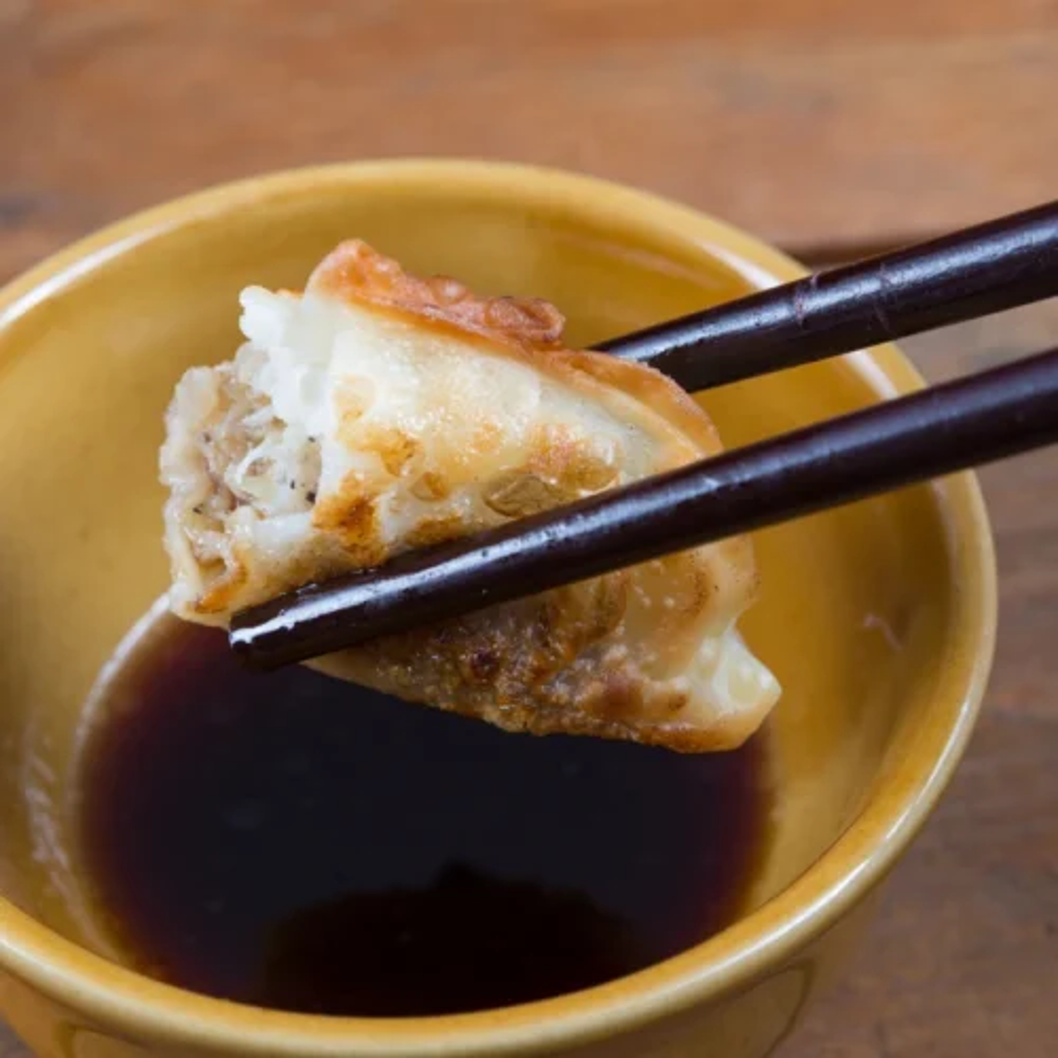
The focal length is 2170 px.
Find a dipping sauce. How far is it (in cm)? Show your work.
Position in the image: (392, 838)
Opposite edges: (81, 807), (748, 883)
Apparent span = √((748 - 81)² + (883 - 807)²) = 671 px
Actual span ≈ 7.0 cm
Distance = focal length · actual span / apparent span = 2170 · 7.0 / 671 = 22.6 cm
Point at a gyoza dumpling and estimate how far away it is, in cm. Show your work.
Position in the image: (453, 462)
Opposite edges: (195, 369), (775, 686)
Apparent span = √((775 - 195)² + (686 - 369)²) = 661 px
Actual span ≈ 5.8 cm
Distance = focal length · actual span / apparent span = 2170 · 5.8 / 661 = 19.0 cm
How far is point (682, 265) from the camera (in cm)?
22.9
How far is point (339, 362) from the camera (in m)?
0.185
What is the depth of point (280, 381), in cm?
18.9
